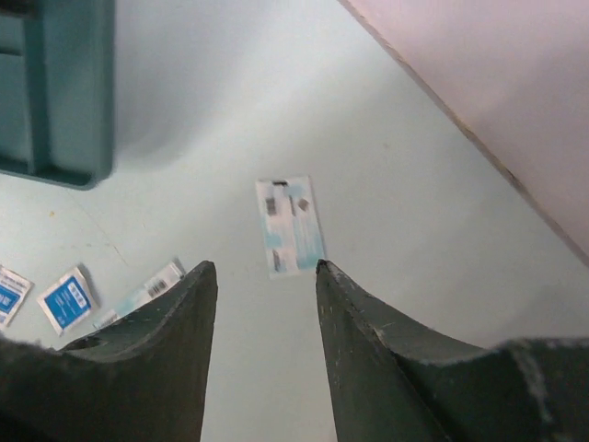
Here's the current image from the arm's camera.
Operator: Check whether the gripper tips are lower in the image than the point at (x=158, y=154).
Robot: Yes.
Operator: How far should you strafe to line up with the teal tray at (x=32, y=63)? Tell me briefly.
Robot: Roughly 20.6 cm left.
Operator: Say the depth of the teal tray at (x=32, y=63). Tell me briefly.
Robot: Roughly 34.5 cm from the viewpoint.
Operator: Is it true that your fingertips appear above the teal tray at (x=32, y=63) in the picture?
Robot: No.
